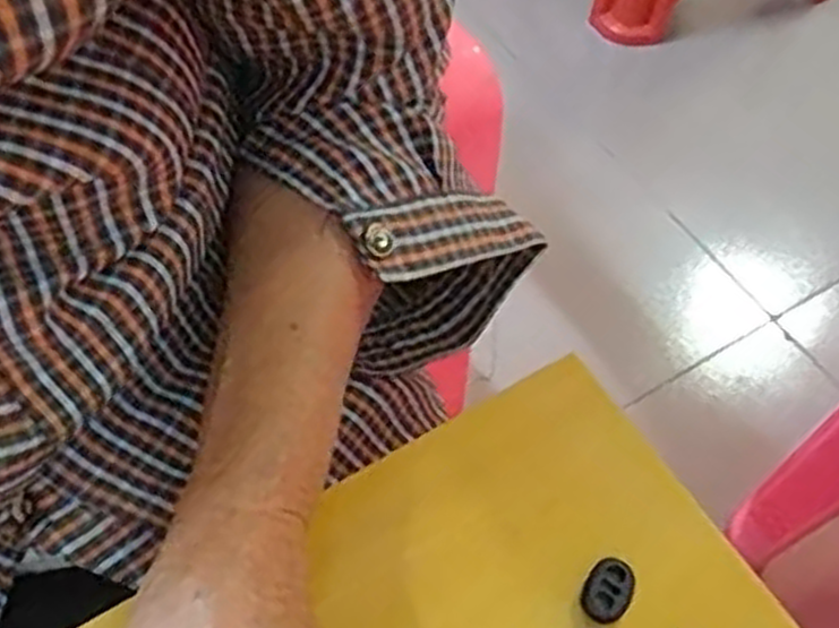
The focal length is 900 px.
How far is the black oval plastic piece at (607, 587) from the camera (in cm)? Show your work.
Edges: (607, 557), (607, 625)
Physical size: about 2.3 cm
Apparent size = 625 - 557 = 68 px
Depth = focal length * physical size / apparent size = 900 * 2.3 / 68 = 30.4 cm
